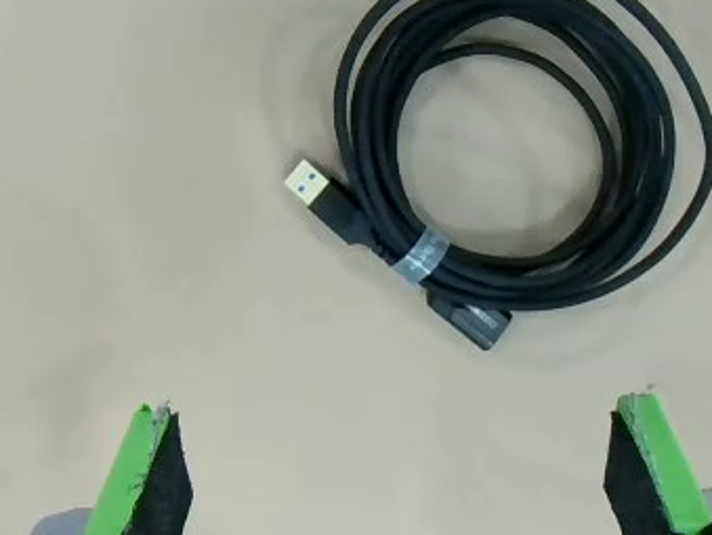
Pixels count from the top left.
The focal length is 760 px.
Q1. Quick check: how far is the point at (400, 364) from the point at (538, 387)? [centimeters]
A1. roughly 5.9 cm

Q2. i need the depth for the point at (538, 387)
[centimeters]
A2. roughly 30.2 cm

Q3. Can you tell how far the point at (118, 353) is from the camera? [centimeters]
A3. roughly 28.6 cm

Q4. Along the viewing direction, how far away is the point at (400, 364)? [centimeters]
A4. roughly 29.5 cm

